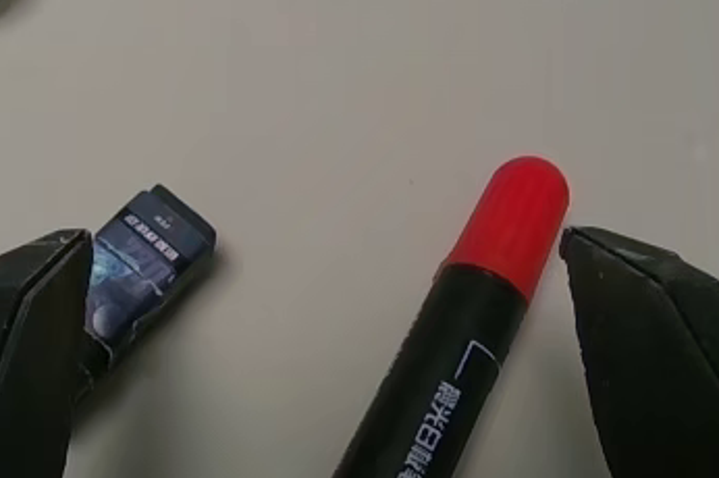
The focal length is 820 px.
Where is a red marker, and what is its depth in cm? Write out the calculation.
Location: (433, 381)
Edge pixels: (394, 363), (480, 408)
Size in the image = √((480 − 394)² + (408 − 363)²) = 97 px
True size ≈ 1.6 cm
Depth = focal length × true size ÷ size in the image = 820 × 1.6 ÷ 97 = 13.5 cm
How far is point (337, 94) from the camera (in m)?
0.183
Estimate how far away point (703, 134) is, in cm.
18.9
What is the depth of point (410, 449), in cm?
12.8
